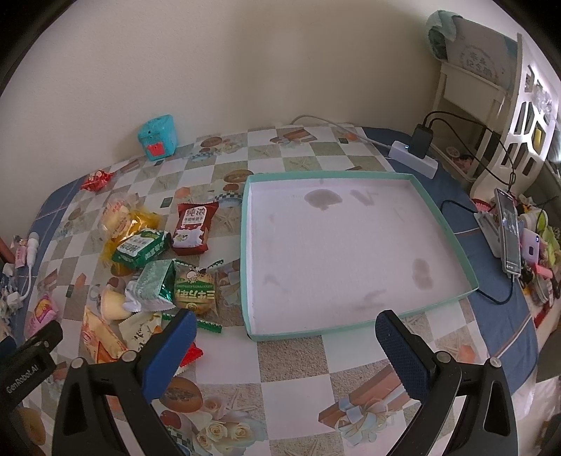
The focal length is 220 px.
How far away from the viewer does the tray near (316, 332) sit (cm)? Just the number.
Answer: 19.7
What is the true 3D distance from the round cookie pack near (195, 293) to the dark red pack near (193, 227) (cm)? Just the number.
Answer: 9.1
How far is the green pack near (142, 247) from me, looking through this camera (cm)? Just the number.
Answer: 21.8
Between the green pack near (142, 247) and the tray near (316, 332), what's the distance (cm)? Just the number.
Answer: 21.8
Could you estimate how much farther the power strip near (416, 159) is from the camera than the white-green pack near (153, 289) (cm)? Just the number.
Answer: 18.2
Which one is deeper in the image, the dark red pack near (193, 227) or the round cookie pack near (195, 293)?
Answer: dark red pack
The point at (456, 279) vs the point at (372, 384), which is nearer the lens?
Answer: point at (372, 384)
